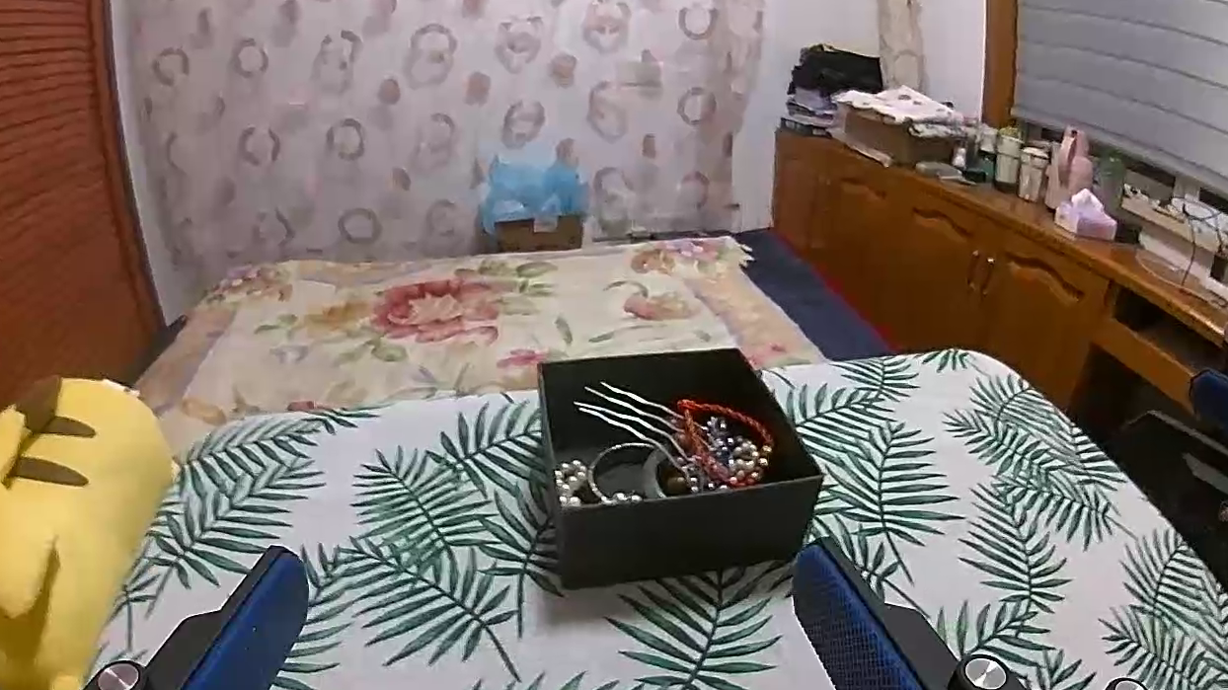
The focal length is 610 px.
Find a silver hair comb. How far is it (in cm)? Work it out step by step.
Location: (622, 410)
Opposite edges: (587, 392), (678, 436)
Apparent size = sqrt((678 - 587)**2 + (436 - 392)**2) = 101 px
True size ~ 6.2 cm
Depth = focal length * true size / apparent size = 610 * 6.2 / 101 = 37.4 cm
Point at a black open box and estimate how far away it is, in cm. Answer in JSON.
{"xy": [680, 535], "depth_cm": 27.1}
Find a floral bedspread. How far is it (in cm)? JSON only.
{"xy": [475, 308], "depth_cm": 124.1}
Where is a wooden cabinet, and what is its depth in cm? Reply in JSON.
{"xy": [983, 240], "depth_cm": 124.7}
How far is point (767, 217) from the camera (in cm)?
232.3
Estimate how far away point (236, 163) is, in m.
1.86
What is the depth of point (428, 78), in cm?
187.4
